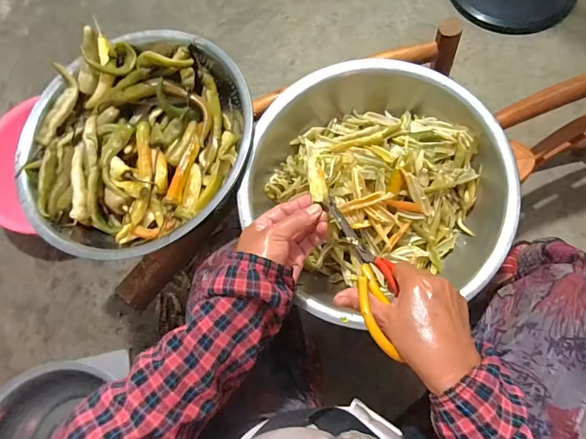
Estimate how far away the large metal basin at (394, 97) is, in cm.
54.1
